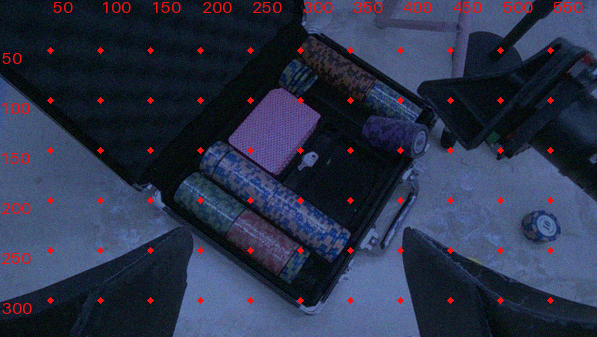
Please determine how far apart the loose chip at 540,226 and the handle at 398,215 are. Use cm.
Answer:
18
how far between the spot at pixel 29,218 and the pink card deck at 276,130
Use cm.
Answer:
28
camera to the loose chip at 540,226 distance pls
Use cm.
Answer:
43
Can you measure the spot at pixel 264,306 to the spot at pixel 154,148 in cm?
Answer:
20
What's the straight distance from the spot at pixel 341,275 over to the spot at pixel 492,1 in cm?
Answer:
53
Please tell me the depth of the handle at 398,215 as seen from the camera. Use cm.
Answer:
42
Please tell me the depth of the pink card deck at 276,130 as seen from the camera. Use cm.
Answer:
42
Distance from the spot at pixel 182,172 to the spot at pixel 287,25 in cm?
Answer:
23
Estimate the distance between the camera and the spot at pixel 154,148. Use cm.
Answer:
37
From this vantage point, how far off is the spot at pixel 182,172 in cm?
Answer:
38
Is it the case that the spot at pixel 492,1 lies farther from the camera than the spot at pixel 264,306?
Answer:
yes
